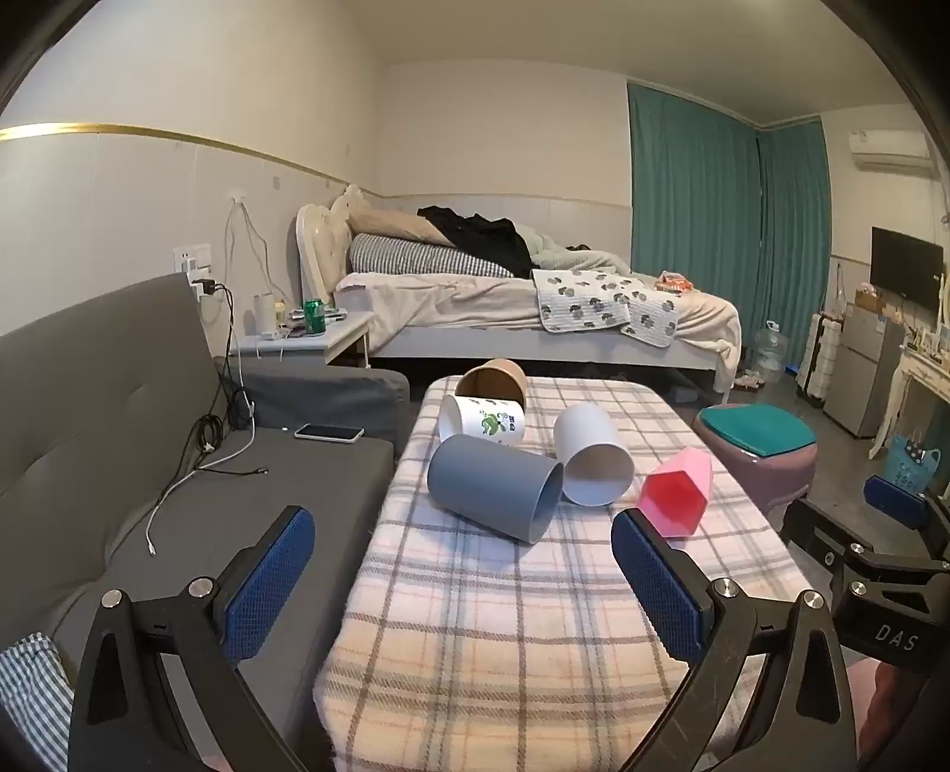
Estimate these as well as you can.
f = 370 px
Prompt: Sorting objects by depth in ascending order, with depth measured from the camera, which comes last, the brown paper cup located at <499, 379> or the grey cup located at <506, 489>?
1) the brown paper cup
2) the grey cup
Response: 1

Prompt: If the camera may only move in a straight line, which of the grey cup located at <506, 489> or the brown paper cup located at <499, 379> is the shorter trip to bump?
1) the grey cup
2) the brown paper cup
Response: 1

